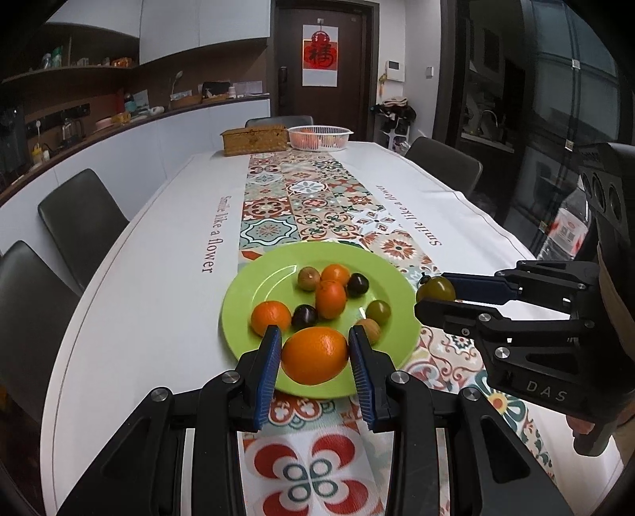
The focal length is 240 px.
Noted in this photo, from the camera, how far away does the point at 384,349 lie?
0.717ft

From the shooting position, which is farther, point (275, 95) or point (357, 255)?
point (275, 95)

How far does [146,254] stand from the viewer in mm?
356

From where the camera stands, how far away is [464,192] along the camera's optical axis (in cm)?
57.9

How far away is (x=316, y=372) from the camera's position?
0.106 metres

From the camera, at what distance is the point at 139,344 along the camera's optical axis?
22.3cm

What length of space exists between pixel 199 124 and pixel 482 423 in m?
1.973

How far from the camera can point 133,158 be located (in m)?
1.030

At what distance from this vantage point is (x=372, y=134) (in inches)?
78.87

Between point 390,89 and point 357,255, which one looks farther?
point 390,89

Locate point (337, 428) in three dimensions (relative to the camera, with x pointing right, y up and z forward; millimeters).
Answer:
(19, -133, 173)

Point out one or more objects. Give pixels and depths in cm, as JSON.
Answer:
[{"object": "white plastic basket", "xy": [320, 137], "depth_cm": 81.5}, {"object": "round lime-green plate", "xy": [254, 286], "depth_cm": 27.9}, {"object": "woven brown box", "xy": [254, 139], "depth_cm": 80.8}, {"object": "patterned tile runner", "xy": [302, 199], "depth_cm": 50.3}, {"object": "round orange citrus fruit", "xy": [314, 360], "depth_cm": 10.6}]

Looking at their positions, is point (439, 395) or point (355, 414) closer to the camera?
point (439, 395)

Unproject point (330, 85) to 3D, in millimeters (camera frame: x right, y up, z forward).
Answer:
(146, 1688, 1776)

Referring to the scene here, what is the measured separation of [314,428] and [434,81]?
2145mm

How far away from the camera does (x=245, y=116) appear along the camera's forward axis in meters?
1.476

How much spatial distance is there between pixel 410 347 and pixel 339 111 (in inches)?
92.68

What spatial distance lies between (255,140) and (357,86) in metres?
1.714
